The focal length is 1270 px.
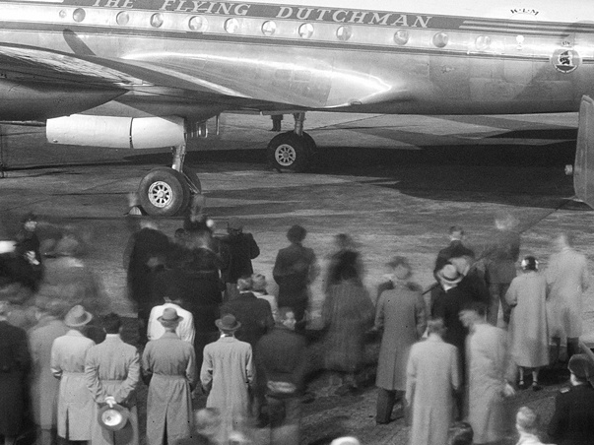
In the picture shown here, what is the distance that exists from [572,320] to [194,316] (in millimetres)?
4619

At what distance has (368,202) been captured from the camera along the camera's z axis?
2690cm

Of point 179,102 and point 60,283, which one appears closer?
point 60,283

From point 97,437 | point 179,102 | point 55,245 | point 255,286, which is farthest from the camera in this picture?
point 179,102

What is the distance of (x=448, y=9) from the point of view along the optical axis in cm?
2728

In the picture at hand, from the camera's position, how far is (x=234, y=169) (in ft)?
105

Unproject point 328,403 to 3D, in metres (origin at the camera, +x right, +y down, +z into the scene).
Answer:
(0.37, 2.07, 14.70)

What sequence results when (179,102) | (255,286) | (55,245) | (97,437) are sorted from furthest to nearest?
(179,102)
(55,245)
(255,286)
(97,437)

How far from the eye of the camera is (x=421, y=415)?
12.1m

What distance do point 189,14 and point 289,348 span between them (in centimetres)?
1707

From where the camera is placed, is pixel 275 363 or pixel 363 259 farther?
pixel 363 259

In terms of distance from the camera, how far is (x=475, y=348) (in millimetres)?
11956

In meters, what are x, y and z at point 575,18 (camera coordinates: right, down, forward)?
(5.90, -4.34, 26.45)

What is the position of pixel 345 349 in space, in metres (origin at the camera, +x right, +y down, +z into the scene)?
(0.58, 1.50, 15.09)

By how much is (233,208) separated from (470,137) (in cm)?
1399

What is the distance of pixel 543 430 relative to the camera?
13430 millimetres

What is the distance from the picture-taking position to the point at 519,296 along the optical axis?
1488 centimetres

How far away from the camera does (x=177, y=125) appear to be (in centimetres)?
2637

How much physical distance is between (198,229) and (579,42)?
40.5ft

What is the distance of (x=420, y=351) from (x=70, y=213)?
14988 mm

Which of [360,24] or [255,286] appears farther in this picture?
[360,24]

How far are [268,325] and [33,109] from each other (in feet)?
45.8

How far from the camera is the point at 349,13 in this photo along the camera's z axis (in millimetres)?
28013
